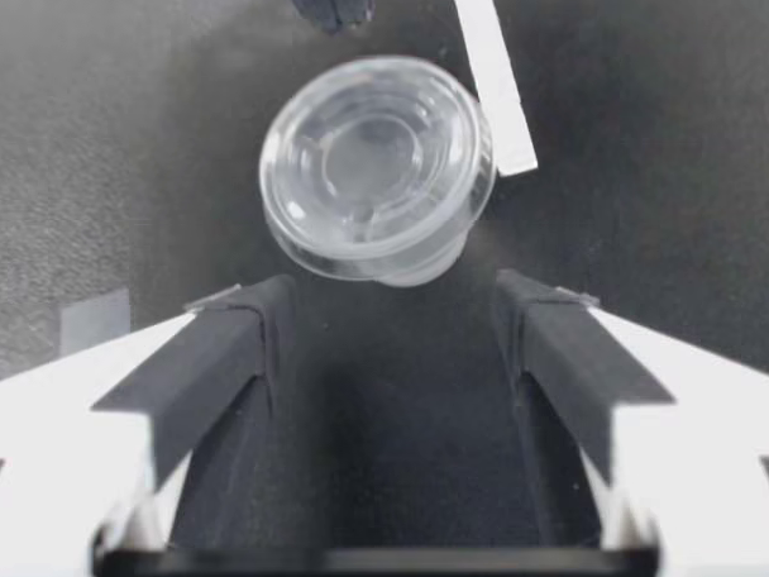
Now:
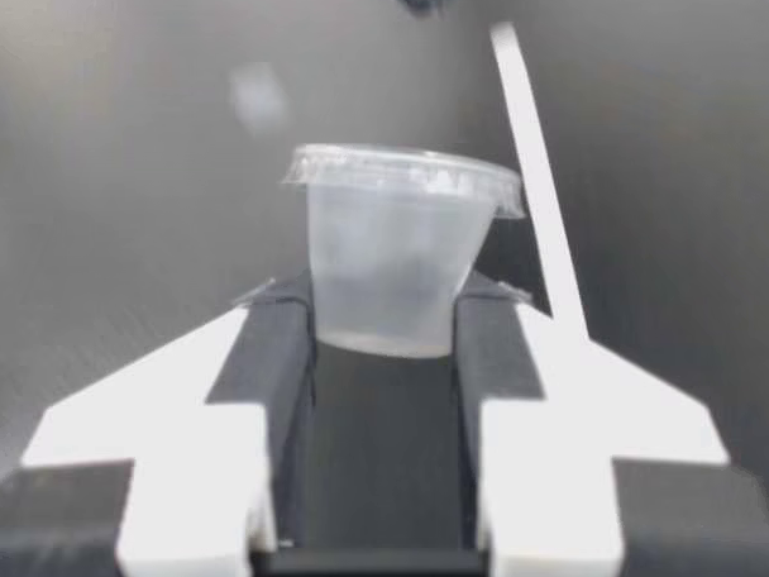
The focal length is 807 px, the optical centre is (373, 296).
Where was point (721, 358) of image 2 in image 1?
[704, 153]
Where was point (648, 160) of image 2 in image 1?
out of view
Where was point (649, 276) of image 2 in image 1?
[606, 53]
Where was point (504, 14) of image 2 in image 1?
out of view
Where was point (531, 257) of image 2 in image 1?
[453, 44]
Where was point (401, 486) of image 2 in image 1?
[307, 358]
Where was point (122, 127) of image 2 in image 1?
out of view
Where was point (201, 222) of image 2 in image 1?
[30, 43]
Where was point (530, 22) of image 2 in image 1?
out of view
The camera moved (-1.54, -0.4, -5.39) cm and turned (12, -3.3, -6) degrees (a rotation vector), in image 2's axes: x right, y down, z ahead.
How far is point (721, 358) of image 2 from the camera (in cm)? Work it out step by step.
Same point in image 1: (704, 153)
Lens distortion: small
With the camera's turn undone = (704, 153) rotated by (-12, 3.3, 6) degrees = (760, 360)
Shift in x = 760 − 721 = 39 px
Pixels from centre = 760 − 373 = 387 px
Depth = (focal length × move right − pixels from centre × move ahead) / shift = (807 × (-1.54) − 387 × (-5.39)) / 39 = (-1242.78 − (-2085.93)) / 39 = 843.15 / 39 = 21.6 cm
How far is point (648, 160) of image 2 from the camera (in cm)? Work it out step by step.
Same point in image 1: out of view, so can't triangulate
Estimated depth ≈ 26.2 cm
